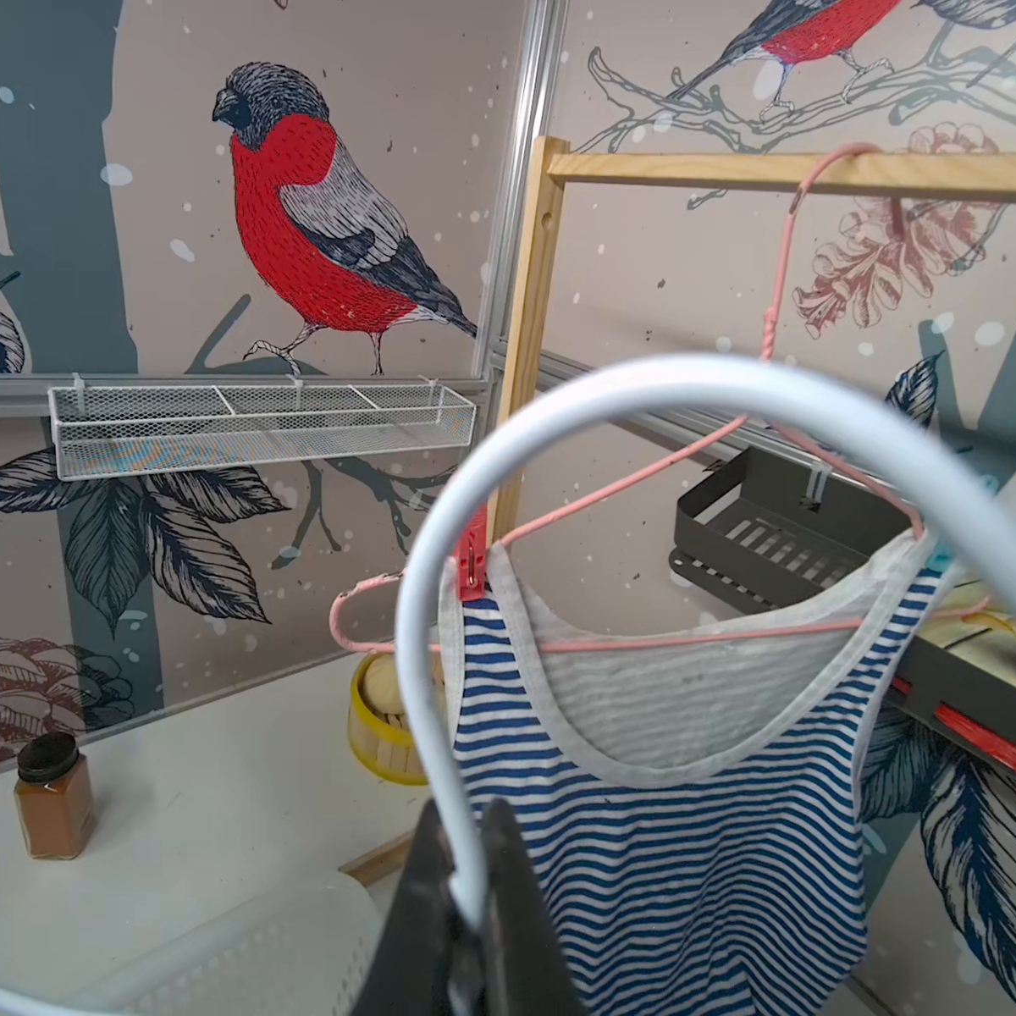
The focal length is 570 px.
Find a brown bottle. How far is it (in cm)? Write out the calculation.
Position in the image: (54, 774)
Opposite edges: (44, 735), (65, 859)
Size in the image = sqrt((65 - 44)**2 + (859 - 735)**2) = 126 px
Physical size ~ 11.1 cm
Distance from the camera = focal length * physical size / size in the image = 570 * 11.1 / 126 = 50.2 cm
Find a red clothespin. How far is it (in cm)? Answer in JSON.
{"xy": [472, 587], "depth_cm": 26.3}
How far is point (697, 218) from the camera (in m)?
0.605
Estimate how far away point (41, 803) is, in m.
0.493
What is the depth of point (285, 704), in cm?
72.7
